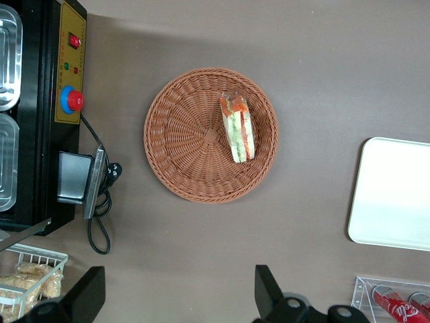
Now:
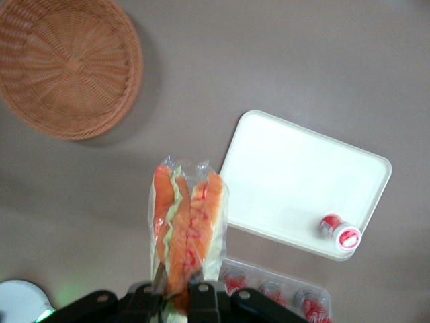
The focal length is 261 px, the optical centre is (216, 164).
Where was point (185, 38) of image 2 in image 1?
[299, 90]
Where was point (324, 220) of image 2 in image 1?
out of view
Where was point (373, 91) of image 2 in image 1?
out of view
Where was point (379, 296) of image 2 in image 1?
out of view
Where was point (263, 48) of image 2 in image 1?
[369, 82]
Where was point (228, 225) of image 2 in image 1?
[367, 247]
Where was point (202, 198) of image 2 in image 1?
out of view
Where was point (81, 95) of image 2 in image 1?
[220, 160]
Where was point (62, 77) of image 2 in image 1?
[200, 148]
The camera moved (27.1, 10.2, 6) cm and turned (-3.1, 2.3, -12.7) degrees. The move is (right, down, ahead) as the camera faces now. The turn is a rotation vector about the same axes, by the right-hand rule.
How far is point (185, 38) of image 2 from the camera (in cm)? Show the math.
Match in image 1: (299, 90)
Lens distortion: small
Corrected for the turn = (299, 90) rotated by (3.1, -2.3, 12.7) degrees = (305, 95)
Parallax in x = 305 - 185 = 120 px
Pixels from centre = 305 - 216 = 89 px
Depth = (focal length * move right - pixels from centre * move ahead) / parallax = (261 * 27.1 - 89 * 6) / 120 = (7073.1 - 534) / 120 = 6539.1 / 120 = 54.5 cm
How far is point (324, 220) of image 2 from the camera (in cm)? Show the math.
Match in image 1: out of view, so can't triangulate
Depth by eye ≈ 60.3 cm
